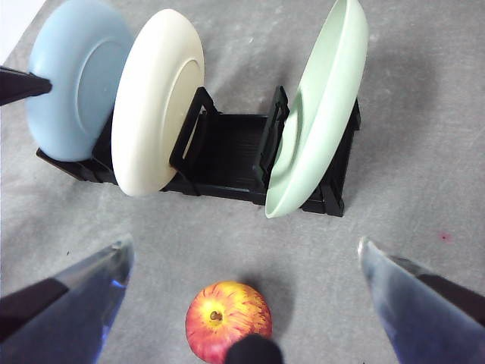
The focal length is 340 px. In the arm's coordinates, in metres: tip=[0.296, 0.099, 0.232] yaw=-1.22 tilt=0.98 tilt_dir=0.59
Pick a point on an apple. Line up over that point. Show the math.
Apple: at (228, 311)
Going straight down, the gripper lands at: (326, 333)
Error right in the image ≈ -0.071 m
Error up in the image ≈ 0.011 m
Image right, in the arm's axes = (cos(yaw), sin(yaw)) = (cos(-1.22), sin(-1.22)) = (0.344, -0.939)
Image up, in the arm's axes = (-sin(yaw), cos(yaw)) = (0.939, 0.344)
Move = error right * image right + error up * image up = -0.071 * (0.344, -0.939) + 0.011 * (0.939, 0.344) = (-0.014, 0.070) m
New position = tip + move = (0.296, 0.099) + (-0.014, 0.070) = (0.282, 0.169) m
Distance to move = sqrt((-0.014)^2 + 0.070^2) = 0.071 m
Lined up before the move (within 0.02 m)? 0.071 >= 0.02, so no
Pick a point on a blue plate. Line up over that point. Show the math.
Blue plate: at (85, 41)
Going straight down, the gripper lands at: (326, 333)
Error right in the image ≈ -0.199 m
Error up in the image ≈ 0.271 m
Image right, in the arm's axes = (cos(yaw), sin(yaw)) = (cos(-1.22), sin(-1.22)) = (0.344, -0.939)
Image up, in the arm's axes = (-sin(yaw), cos(yaw)) = (0.939, 0.344)
Move = error right * image right + error up * image up = -0.199 * (0.344, -0.939) + 0.271 * (0.939, 0.344) = (0.186, 0.280) m
New position = tip + move = (0.296, 0.099) + (0.186, 0.280) = (0.482, 0.379) m
Distance to move = sqrt(0.186^2 + 0.280^2) = 0.336 m
Lined up before the move (within 0.02 m)? 0.336 >= 0.02, so no
